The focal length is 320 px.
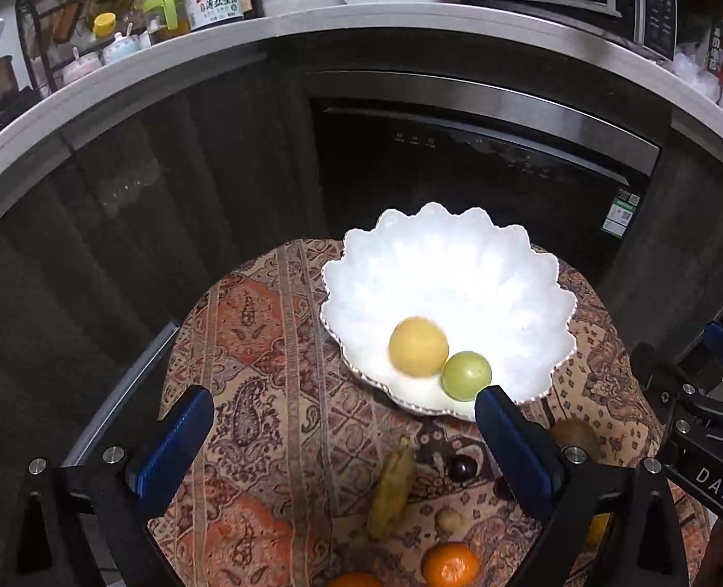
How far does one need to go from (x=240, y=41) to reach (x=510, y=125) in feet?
1.393

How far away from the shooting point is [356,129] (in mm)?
518

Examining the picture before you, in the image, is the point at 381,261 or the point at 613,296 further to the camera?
the point at 613,296

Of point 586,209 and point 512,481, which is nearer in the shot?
point 512,481

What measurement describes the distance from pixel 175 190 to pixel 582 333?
23.51 inches

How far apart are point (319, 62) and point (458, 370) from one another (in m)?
0.519

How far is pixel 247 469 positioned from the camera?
26.9 cm

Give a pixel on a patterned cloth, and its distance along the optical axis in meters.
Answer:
(255,359), 0.354 meters

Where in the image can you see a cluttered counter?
(295, 22)

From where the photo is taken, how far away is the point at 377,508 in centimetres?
22.8

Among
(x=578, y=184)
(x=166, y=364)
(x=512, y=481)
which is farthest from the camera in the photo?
(x=166, y=364)

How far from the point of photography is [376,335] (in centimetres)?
35.2

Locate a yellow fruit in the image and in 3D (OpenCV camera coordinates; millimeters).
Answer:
(418, 346), at (56, 52, 304)

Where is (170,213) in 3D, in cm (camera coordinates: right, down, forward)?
(-27.5, -11.8, 39.2)

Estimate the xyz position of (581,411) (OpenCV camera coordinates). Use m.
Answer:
(0.254, 0.133, 0.282)

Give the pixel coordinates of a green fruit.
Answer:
[466,375]

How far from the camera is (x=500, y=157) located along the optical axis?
43.4cm

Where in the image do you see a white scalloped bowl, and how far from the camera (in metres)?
[452, 267], 0.411 metres

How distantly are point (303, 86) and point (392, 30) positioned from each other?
0.205m

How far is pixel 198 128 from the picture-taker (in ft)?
1.239

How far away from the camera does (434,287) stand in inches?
15.86

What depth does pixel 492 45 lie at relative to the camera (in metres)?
0.310

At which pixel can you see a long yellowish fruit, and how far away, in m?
(392, 485), 0.241 m
